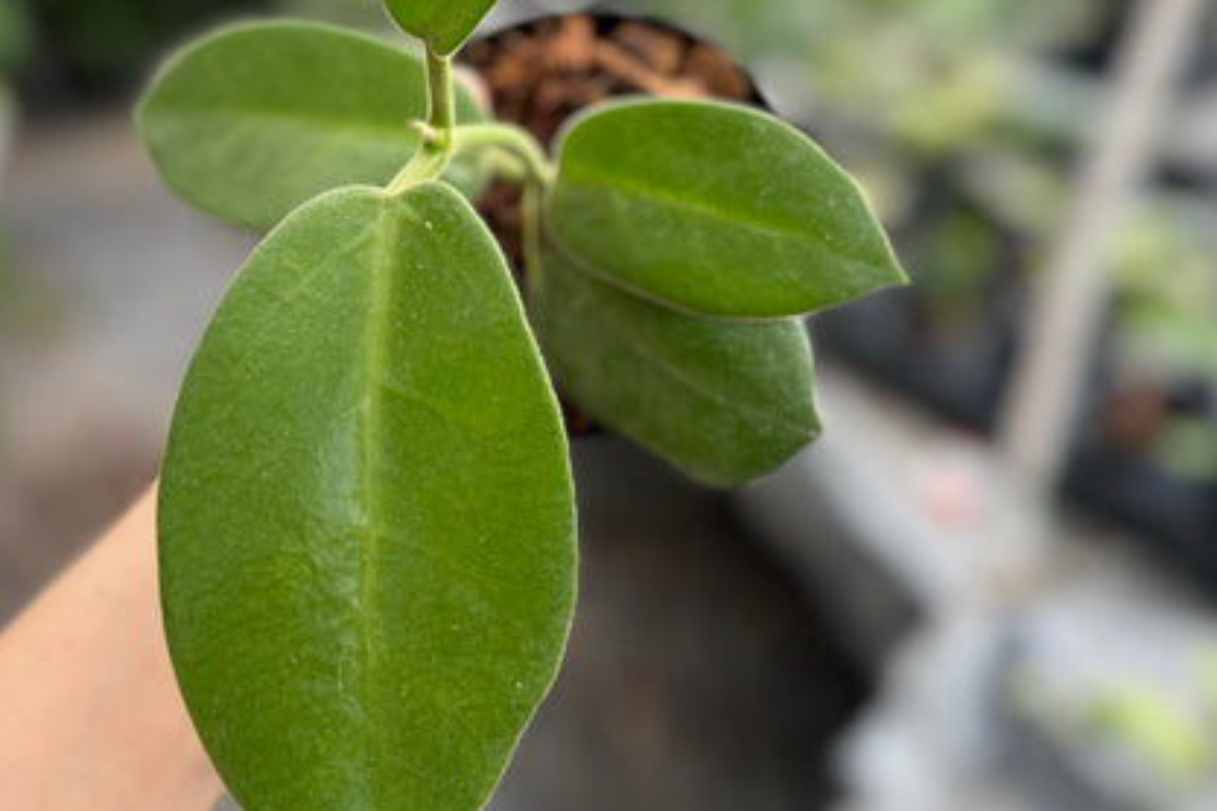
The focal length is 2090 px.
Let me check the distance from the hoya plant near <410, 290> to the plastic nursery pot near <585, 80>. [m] approx. 0.152 meters
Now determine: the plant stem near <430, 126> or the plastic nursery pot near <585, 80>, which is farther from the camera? the plastic nursery pot
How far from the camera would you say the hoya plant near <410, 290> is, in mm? approx. 339 millimeters
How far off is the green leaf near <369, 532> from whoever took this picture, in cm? approx. 33.2 centimeters
